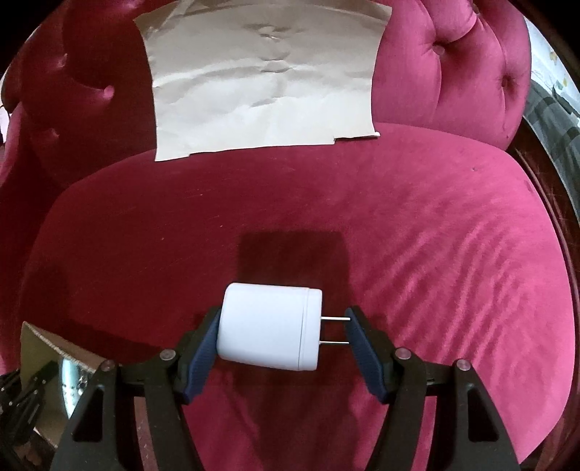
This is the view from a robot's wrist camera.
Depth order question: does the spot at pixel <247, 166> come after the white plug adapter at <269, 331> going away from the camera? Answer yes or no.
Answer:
yes
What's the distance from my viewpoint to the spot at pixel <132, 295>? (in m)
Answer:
roughly 0.185 m
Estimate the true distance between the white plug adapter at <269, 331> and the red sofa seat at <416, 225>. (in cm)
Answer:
roughly 17.7 cm
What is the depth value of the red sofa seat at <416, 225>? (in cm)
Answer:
roughly 19.3 cm
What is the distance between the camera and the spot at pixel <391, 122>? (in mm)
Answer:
roughly 275 mm
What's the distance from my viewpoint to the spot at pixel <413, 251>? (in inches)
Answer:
roughly 7.2 in
